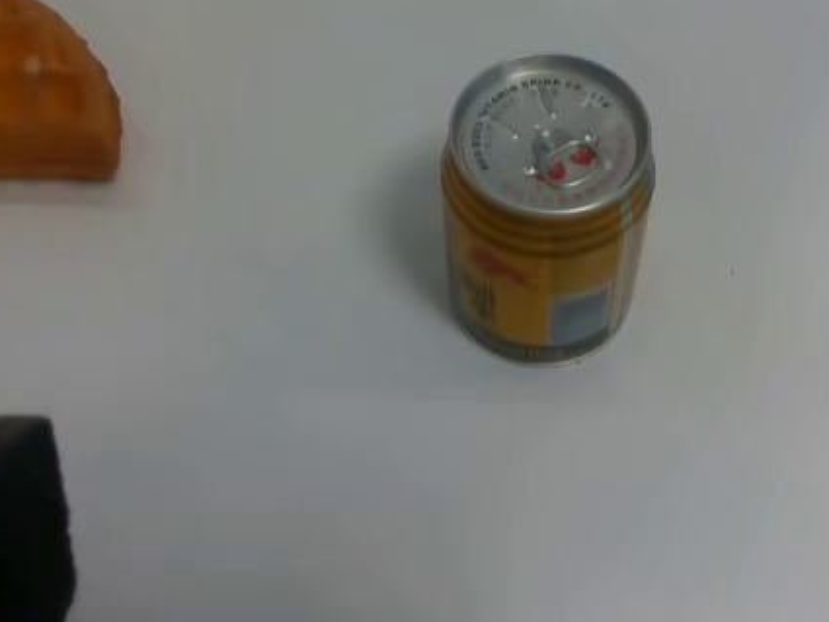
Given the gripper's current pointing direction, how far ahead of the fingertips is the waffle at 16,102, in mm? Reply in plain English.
That'd be 298 millimetres.

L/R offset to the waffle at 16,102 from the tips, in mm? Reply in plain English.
About 173 millimetres to the left.

